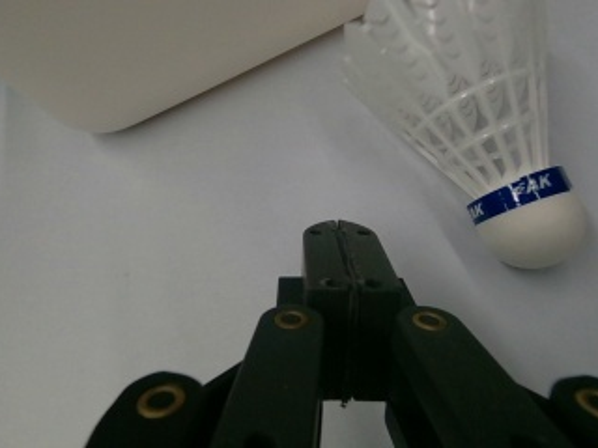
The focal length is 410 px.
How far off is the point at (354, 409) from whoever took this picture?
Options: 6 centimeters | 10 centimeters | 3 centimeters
10 centimeters
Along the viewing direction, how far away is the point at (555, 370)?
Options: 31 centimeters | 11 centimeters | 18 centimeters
11 centimeters
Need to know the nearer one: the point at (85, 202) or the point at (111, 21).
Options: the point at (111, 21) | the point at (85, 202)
the point at (111, 21)
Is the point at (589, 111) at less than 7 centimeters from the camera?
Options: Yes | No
No
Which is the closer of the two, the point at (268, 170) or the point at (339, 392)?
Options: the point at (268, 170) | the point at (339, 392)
the point at (339, 392)
